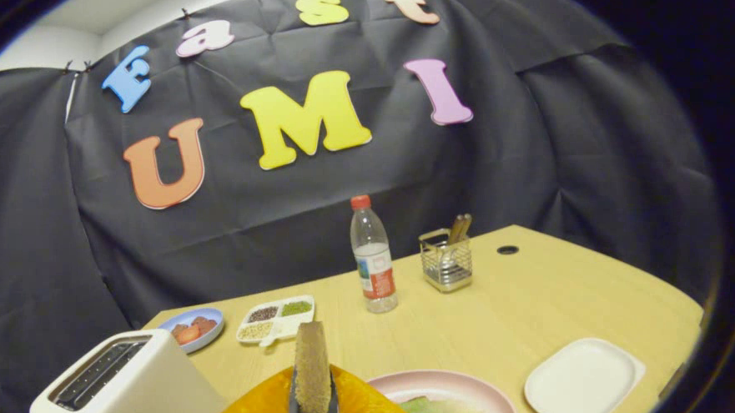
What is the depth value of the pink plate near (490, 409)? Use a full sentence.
The pink plate near (490, 409) sits 16.0 centimetres from the camera.
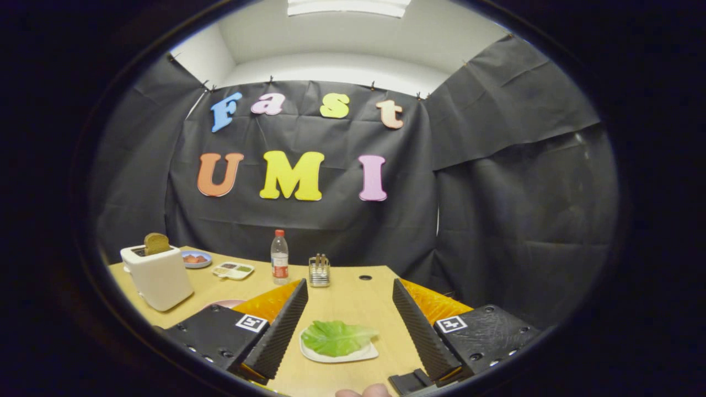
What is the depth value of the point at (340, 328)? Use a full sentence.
The point at (340, 328) sits 26.9 centimetres from the camera.
